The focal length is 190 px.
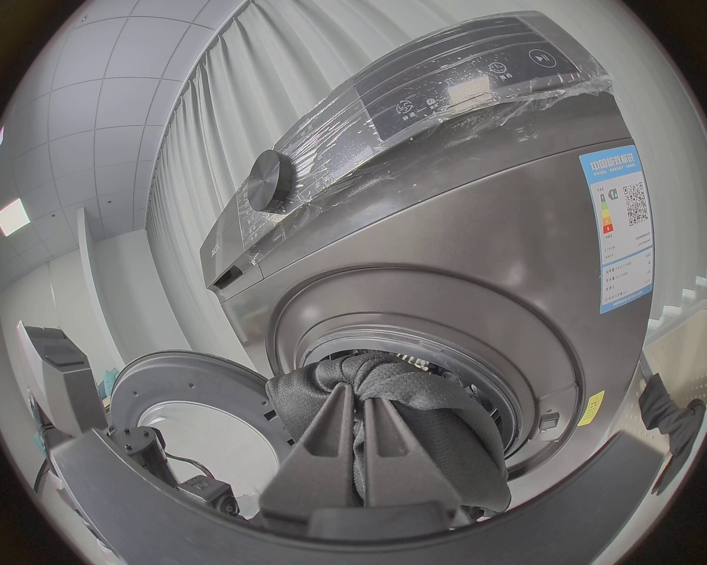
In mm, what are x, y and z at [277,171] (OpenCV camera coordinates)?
(-66, -95, 144)

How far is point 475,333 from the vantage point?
14.0 centimetres

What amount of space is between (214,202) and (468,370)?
1550mm

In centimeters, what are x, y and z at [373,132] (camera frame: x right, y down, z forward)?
(1.2, -10.0, 10.8)

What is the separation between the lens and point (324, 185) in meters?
0.136

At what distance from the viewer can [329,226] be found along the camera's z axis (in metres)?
0.156

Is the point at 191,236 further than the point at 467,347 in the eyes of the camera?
Yes

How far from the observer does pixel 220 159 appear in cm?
92.7

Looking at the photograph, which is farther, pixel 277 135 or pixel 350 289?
pixel 277 135

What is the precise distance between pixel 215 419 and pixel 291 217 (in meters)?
0.365

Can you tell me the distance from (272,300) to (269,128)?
37.83 inches

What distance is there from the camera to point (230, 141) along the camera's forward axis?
0.842 m

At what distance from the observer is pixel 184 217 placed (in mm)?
1423

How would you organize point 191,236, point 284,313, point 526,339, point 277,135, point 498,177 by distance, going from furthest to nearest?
1. point 191,236
2. point 277,135
3. point 284,313
4. point 526,339
5. point 498,177

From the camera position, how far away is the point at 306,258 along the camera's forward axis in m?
0.180

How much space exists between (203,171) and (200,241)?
57.8 centimetres

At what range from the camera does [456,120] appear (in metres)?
0.082
